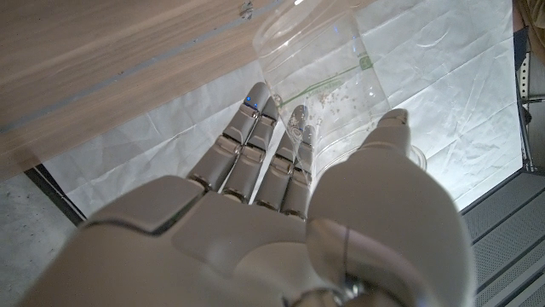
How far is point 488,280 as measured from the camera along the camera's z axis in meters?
1.131

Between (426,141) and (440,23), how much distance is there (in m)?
0.375

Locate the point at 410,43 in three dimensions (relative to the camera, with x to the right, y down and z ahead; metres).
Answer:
(0.454, -0.363, 0.634)

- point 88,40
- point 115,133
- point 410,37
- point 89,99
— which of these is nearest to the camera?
point 88,40

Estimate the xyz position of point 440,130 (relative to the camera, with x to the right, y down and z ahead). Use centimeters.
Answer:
(62.7, -10.2, 71.8)

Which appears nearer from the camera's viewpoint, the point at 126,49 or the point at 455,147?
the point at 126,49

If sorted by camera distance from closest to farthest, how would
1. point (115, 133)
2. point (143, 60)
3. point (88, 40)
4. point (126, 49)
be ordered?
point (88, 40) → point (126, 49) → point (143, 60) → point (115, 133)

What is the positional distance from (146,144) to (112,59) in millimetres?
342

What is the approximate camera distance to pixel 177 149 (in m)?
0.530

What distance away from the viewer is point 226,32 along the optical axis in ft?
0.970

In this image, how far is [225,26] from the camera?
0.907ft

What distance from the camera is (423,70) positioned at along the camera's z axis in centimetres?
66.1

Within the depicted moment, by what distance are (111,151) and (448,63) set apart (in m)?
1.107

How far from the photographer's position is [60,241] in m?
0.498

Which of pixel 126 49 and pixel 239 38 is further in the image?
pixel 239 38

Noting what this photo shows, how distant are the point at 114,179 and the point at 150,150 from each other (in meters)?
0.116

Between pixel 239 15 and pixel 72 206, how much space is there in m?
0.612

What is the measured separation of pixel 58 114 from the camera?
0.905 ft

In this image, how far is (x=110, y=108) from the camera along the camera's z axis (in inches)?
13.94

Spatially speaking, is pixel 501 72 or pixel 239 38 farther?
pixel 501 72

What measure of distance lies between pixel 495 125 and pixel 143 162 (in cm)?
129.3

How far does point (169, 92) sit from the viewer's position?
1.419ft

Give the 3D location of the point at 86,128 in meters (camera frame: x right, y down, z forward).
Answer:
(-0.387, -0.060, 0.387)
